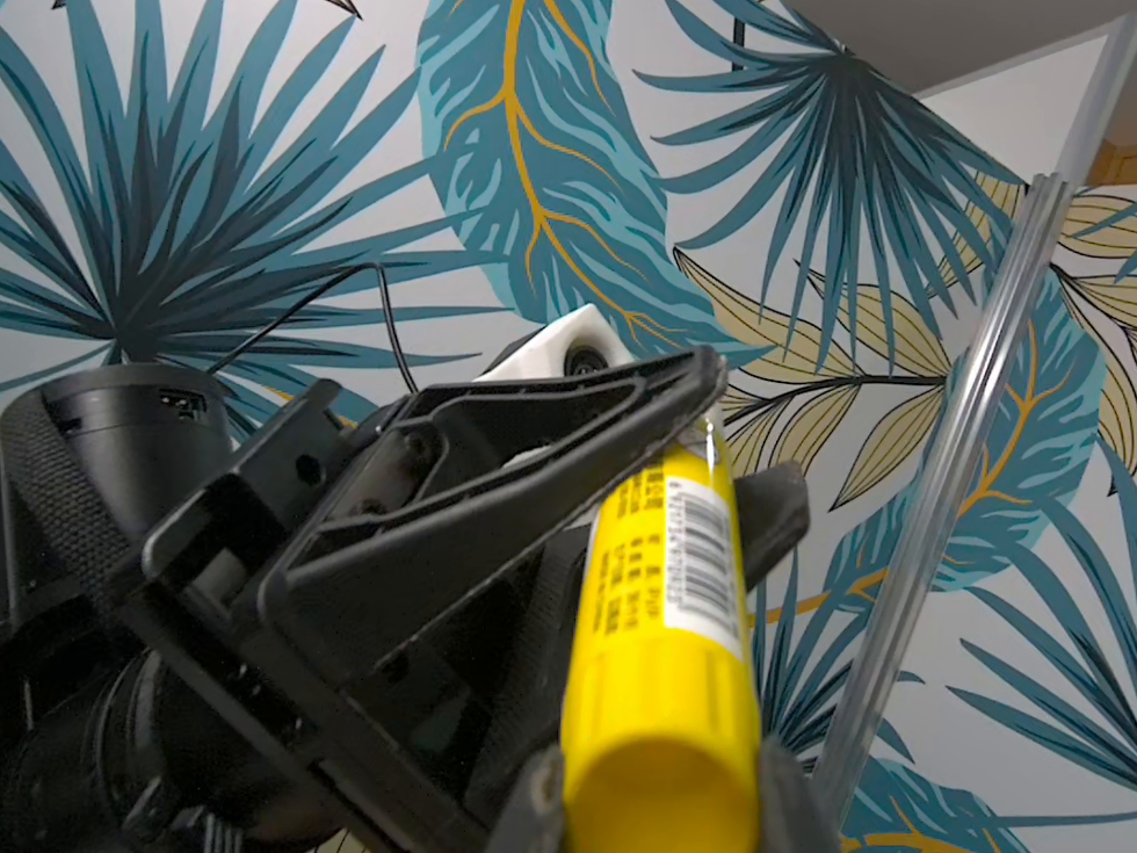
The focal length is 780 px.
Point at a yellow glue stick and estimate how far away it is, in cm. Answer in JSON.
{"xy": [661, 701], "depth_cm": 8.6}
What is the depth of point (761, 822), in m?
0.083
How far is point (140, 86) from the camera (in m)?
0.569
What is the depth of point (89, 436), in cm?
19.8
